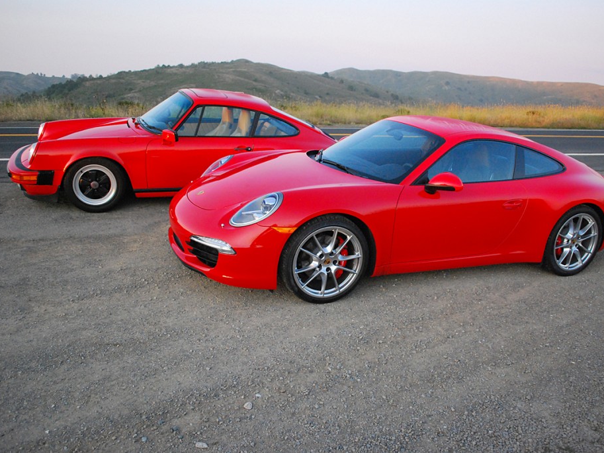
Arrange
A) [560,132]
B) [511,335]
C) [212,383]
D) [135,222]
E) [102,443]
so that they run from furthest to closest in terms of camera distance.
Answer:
1. [560,132]
2. [135,222]
3. [511,335]
4. [212,383]
5. [102,443]

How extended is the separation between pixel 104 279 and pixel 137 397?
1.82 metres

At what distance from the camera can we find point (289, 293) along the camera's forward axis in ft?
15.7

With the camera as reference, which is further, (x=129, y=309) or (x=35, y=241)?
(x=35, y=241)

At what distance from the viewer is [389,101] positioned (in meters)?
75.2

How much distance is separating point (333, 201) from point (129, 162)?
3208 millimetres

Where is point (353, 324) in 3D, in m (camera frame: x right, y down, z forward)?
(0.41, 0.78, 4.34)

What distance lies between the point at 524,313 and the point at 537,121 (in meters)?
18.6

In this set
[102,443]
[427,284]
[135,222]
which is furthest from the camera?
[135,222]

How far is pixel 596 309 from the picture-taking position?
484cm

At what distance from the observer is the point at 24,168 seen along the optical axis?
6441mm

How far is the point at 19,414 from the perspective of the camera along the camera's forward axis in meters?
3.12

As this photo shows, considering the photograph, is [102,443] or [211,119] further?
[211,119]

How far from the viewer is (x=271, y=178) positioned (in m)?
4.92

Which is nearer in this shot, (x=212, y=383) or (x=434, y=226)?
(x=212, y=383)

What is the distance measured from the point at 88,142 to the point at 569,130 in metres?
17.9

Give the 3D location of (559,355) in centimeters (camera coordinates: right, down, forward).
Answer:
(193, 97, 406)

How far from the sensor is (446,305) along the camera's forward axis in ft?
15.5

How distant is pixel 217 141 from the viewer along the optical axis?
697 centimetres

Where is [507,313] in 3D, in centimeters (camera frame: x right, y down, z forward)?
(177, 75, 467)

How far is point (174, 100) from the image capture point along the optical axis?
7.40m

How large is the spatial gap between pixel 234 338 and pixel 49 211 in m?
3.80

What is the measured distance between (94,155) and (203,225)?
269cm
